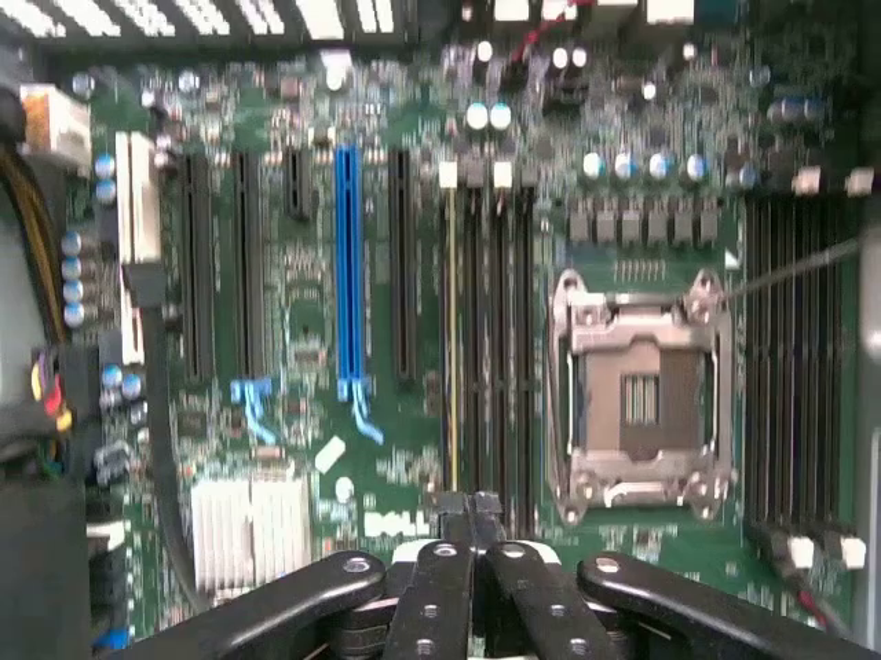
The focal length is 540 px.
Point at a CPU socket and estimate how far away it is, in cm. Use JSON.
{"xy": [638, 377], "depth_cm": 21.6}
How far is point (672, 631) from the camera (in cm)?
9.0
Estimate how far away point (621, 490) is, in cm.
21.6
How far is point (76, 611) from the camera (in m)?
0.189
